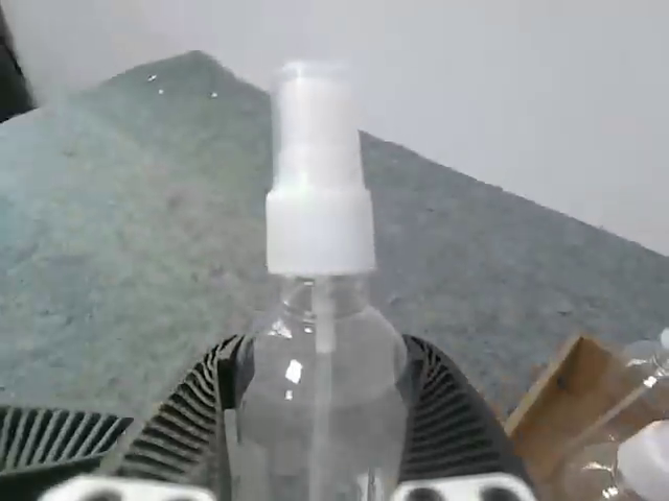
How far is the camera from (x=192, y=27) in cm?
57.9

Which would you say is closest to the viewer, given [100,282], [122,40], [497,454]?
[497,454]

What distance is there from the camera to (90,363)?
29.7 centimetres

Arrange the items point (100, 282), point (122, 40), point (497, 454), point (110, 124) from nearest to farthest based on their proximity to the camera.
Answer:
point (497, 454), point (100, 282), point (110, 124), point (122, 40)

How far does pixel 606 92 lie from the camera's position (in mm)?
350

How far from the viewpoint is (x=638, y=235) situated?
39.8 centimetres

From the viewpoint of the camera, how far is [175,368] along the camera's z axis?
0.971 ft

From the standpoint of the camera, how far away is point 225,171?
1.402 feet

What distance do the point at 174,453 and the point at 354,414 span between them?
41 mm

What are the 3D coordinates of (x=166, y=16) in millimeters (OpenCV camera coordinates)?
(-224, -297, 596)

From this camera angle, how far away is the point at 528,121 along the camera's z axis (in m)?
0.398

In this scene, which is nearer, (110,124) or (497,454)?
(497,454)

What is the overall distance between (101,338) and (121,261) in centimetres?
6.7

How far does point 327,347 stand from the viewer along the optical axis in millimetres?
105

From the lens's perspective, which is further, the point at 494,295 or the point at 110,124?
the point at 110,124

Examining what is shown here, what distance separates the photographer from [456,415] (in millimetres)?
93

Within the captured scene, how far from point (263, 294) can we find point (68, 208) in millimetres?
191

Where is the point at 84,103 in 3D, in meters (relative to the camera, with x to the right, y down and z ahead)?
(-0.272, -0.154, 0.496)

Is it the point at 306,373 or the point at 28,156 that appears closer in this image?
the point at 306,373

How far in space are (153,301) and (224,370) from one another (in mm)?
245

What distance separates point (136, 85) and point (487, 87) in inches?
14.66

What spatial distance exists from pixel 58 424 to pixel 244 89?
1.512ft

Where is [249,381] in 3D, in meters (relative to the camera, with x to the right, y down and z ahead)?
(-0.022, 0.031, 0.111)
